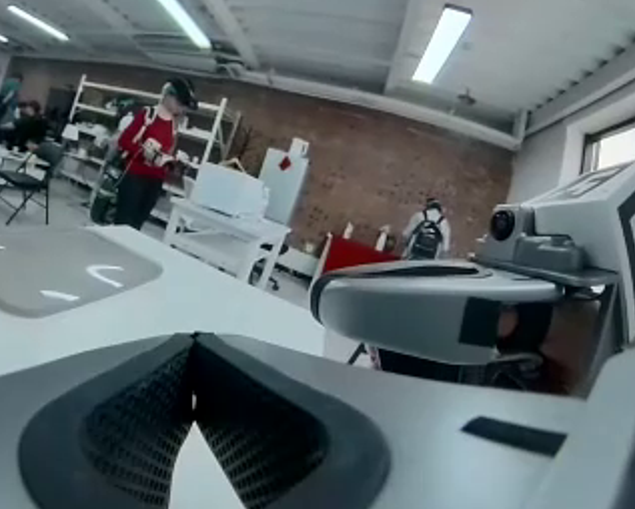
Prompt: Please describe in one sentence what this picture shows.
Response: The picture shows a workshop-like room seen from a robotic gripper, with white and grey equipment in the foreground and several people, tables and shelves in the background.

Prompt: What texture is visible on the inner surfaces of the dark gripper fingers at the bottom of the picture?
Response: The inner surfaces have a grid-like texture of small raised or recessed cells.

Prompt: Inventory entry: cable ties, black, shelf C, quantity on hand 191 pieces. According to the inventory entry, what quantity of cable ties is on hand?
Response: 191 pieces.

Prompt: Need depth of the point at x=221, y=1 from the camera. Use cm. No need to be exact. Use a full sentence.
Response: Along the camera's viewing axis, the point at x=221, y=1 is 242 centimetres out.

Prompt: Quick one: depth of the point located at x=49, y=267 in cm? No need to be exact. Use a full sentence.
Response: The z-distance from the camera to the point located at x=49, y=267 is 36 centimetres.

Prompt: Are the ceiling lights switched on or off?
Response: Switched on.

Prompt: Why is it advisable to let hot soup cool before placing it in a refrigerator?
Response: Hot soup can raise the temperature inside the refrigerator and warm the other food stored there.

